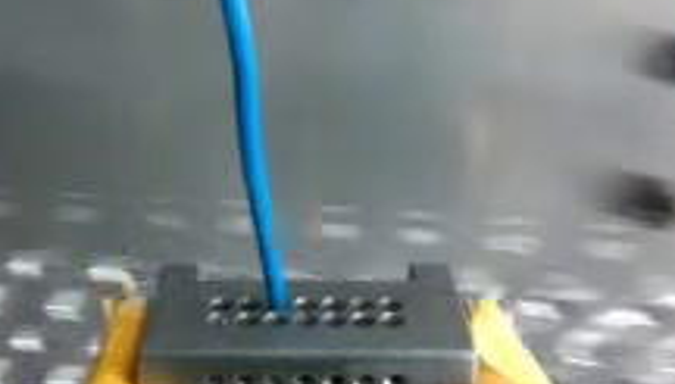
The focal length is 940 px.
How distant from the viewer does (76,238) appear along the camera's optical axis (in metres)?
0.216

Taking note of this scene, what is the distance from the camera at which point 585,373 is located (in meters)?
0.215

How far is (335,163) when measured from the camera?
205 mm

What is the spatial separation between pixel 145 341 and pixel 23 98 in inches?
4.38

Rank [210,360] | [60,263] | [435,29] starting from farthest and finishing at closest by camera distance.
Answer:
[60,263] → [435,29] → [210,360]

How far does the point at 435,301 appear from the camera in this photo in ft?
0.401

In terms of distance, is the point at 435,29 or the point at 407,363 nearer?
the point at 407,363

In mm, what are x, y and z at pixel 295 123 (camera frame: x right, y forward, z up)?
(-9, 203, 15)

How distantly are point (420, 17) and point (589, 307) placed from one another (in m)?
0.074

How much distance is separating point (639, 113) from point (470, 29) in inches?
1.52

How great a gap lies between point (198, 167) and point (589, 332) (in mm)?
94

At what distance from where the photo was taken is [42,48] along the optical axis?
203 mm

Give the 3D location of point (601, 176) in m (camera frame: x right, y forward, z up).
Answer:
(0.055, 0.201, 0.003)

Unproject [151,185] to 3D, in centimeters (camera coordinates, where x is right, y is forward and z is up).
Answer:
(-4.2, 21.1, 0.1)

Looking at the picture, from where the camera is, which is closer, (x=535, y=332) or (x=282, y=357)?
(x=282, y=357)

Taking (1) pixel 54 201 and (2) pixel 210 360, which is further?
(1) pixel 54 201

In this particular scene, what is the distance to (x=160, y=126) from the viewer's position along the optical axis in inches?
8.11

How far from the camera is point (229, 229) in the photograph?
0.212 metres

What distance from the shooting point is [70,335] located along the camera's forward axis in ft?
0.735

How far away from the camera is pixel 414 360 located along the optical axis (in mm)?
113

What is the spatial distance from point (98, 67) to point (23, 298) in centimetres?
6.1

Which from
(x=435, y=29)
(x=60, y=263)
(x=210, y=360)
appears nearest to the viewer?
(x=210, y=360)
